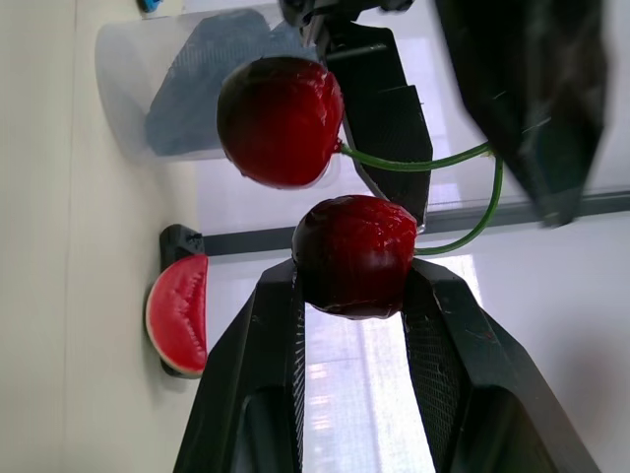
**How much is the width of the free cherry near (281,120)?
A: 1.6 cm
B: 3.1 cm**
B

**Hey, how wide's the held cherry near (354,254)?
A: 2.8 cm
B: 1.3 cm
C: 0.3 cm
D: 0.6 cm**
A

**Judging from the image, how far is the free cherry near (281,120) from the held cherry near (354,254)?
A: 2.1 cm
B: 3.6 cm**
B

